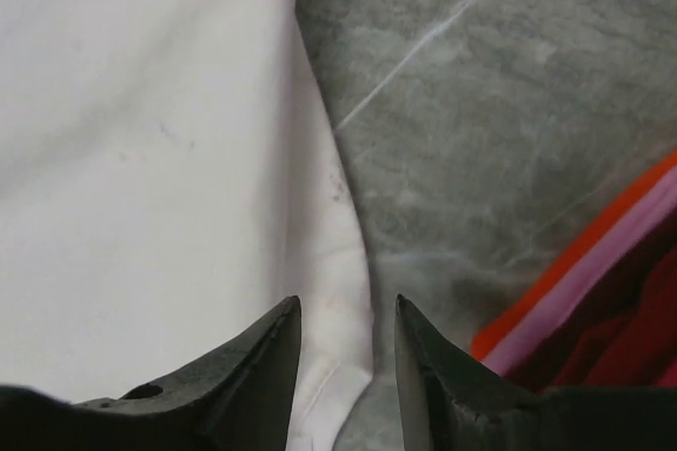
Prompt: What sign is the cloth at (163, 188)'s horizontal offset from centre if leftward counts as positive, positive or negative?
Response: positive

Prompt: To tow the cloth at (163, 188) toward the nearer side edge of the picture, do you pull it right?
Response: no

